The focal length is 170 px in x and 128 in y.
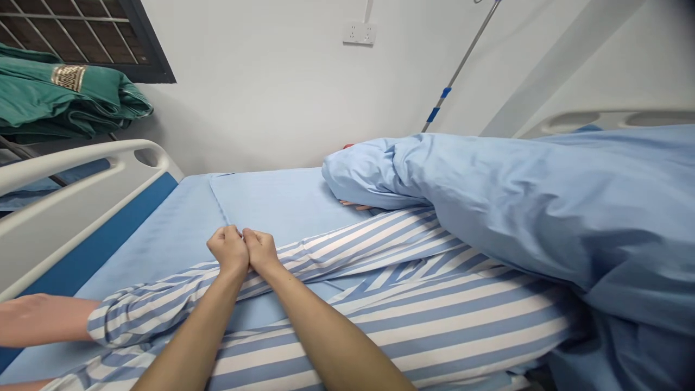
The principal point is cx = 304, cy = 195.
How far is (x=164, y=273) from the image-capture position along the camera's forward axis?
38.6 centimetres

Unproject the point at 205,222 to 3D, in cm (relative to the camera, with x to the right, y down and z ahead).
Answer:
(-31.3, 11.4, 53.4)

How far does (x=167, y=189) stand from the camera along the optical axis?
2.238 ft

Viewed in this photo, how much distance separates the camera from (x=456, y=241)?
0.356 m

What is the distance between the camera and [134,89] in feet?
2.656

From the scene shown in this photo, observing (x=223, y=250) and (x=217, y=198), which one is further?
(x=217, y=198)

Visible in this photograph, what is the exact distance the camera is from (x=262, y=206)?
611mm

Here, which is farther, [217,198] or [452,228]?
[217,198]

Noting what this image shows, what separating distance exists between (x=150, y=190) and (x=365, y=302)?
75.7cm

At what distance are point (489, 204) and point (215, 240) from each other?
0.454 m

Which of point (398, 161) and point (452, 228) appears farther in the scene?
point (398, 161)

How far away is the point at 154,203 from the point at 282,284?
0.624 meters

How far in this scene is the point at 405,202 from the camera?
48.6 centimetres

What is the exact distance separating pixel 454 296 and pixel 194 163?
1.523 metres

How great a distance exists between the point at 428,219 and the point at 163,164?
95.8cm

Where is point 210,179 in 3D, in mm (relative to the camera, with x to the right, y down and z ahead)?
(-433, -95, 776)

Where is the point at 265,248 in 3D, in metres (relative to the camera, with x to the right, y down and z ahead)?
(-0.068, 0.125, 0.299)

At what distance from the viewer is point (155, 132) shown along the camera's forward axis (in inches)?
40.73

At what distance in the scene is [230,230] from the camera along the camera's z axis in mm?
297

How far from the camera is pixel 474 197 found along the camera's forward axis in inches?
11.08

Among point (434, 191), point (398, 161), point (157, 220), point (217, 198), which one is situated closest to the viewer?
point (434, 191)

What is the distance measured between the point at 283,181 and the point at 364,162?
0.396 meters

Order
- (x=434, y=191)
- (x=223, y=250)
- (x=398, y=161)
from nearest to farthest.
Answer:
(x=223, y=250) → (x=434, y=191) → (x=398, y=161)
